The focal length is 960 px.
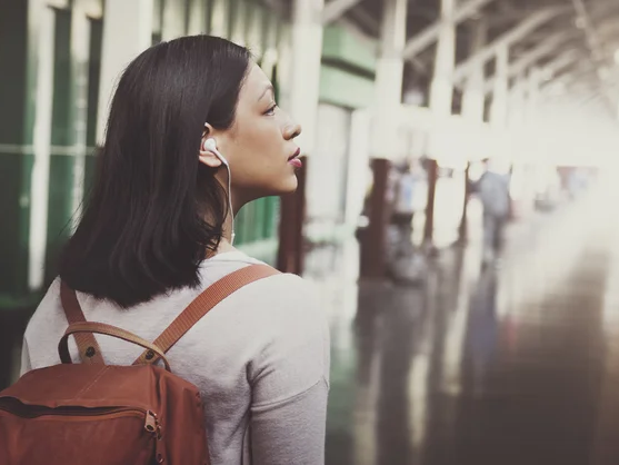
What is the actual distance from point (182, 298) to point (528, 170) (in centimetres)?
3108

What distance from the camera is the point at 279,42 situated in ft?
45.3

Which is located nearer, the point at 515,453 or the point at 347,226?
the point at 515,453

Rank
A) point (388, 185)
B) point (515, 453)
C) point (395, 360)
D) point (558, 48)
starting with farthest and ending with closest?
point (558, 48) > point (388, 185) > point (395, 360) > point (515, 453)

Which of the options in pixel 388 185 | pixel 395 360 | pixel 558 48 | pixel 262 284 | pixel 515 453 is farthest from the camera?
pixel 558 48

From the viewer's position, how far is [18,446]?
3.61 ft

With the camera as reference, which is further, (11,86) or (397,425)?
(11,86)

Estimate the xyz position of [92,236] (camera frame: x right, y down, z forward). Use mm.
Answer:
(-301, 5, 1331)

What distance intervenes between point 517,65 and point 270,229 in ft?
44.4

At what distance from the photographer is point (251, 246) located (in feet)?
44.0

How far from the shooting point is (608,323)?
8.86 metres

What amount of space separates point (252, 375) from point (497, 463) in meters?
3.37

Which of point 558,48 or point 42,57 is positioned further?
point 558,48

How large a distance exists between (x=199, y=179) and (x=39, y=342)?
0.32 metres

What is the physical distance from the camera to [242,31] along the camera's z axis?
12.1 m

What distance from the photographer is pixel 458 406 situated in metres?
5.37

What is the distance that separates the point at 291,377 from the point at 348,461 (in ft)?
10.5

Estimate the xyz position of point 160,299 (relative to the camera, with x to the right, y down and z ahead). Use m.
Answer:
(-0.19, 0.09, 1.24)

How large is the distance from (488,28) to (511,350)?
16212 millimetres

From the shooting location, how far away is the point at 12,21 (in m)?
7.90

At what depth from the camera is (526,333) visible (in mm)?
8108

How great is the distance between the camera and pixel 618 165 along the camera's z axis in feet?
173

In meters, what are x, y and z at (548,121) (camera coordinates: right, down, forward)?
(11.71, -5.42, 47.12)
